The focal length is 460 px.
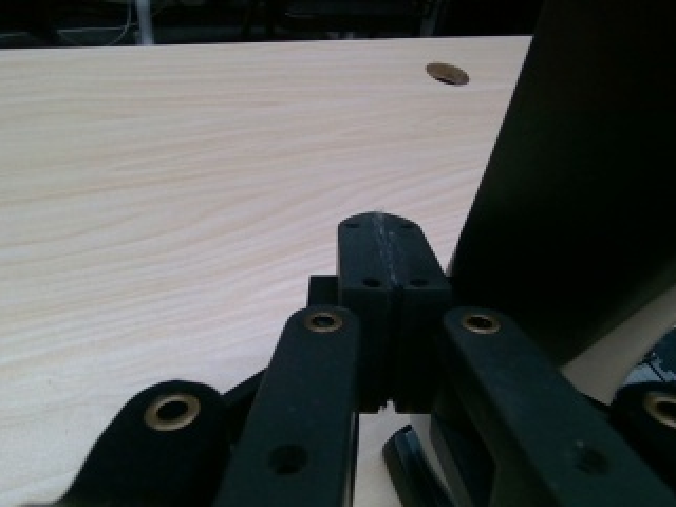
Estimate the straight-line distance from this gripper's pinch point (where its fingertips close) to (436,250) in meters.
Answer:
0.215

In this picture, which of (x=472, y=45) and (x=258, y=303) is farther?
(x=472, y=45)

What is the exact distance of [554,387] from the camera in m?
0.062

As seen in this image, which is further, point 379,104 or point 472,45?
point 472,45

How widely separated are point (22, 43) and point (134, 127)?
1.448 meters

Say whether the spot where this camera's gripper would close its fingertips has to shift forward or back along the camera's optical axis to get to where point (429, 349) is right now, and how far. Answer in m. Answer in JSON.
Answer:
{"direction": "back", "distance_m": 0.022}

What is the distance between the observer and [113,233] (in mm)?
281

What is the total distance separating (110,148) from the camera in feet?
1.081

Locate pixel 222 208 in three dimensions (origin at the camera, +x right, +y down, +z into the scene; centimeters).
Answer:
(-7.8, -3.1, 31.1)

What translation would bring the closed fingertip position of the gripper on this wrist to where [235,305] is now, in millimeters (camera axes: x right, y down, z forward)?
(-70, 27, 151)

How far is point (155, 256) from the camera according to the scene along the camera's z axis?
0.904ft

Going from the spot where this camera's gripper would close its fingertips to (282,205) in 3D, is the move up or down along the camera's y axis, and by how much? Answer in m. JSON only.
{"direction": "up", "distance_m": 0.035}

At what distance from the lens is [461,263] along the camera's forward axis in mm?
109

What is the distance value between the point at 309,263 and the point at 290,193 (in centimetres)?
6.5

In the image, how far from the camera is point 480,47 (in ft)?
1.873

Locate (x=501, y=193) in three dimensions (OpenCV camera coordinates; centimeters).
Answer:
(3.2, -1.2, 9.0)

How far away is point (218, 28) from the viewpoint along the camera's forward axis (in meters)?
1.809

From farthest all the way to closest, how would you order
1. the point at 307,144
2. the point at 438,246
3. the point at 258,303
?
the point at 307,144
the point at 438,246
the point at 258,303

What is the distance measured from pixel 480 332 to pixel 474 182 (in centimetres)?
32.4

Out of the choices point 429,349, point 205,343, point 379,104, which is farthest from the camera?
point 379,104

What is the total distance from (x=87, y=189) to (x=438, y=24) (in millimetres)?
1359

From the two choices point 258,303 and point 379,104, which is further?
point 379,104

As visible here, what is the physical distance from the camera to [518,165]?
3.34 inches

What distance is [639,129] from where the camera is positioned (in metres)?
0.067

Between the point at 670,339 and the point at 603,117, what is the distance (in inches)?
10.67

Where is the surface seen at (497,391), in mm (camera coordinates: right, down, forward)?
(21, 19, 61)

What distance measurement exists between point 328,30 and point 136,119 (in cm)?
92.3
